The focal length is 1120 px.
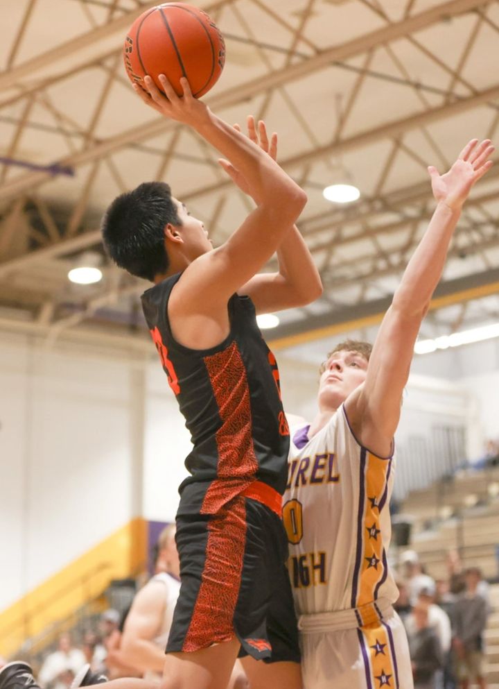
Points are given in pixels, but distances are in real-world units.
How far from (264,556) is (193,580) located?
23 cm

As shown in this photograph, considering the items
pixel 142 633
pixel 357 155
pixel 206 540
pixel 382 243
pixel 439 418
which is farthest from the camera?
pixel 439 418

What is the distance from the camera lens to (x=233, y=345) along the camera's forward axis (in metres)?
3.50

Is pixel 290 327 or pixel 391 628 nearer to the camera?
pixel 391 628

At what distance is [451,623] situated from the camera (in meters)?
13.0

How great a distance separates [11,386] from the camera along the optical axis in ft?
63.3

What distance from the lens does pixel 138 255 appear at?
3625 millimetres

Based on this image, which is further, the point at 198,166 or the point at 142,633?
the point at 198,166

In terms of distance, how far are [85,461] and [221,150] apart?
1711cm

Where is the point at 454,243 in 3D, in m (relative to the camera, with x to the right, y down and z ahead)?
(3.29, -1.61, 17.92)

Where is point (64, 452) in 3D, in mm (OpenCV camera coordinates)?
(-3294, 1921, 19860)

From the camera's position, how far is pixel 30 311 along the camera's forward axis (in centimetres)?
1991

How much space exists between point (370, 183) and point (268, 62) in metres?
5.07

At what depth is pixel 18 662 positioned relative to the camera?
3.95 m

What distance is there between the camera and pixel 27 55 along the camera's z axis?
42.4ft

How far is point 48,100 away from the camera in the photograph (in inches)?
547

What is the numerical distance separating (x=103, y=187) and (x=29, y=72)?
5728 mm

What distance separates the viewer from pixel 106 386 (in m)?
20.8

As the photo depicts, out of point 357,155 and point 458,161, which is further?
point 357,155

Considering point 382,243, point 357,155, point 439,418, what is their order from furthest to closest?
point 439,418
point 382,243
point 357,155

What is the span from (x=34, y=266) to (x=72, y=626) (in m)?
6.16

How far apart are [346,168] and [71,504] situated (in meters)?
7.91

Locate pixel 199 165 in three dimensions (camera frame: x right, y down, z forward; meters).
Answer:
(-0.71, -2.57, 16.05)
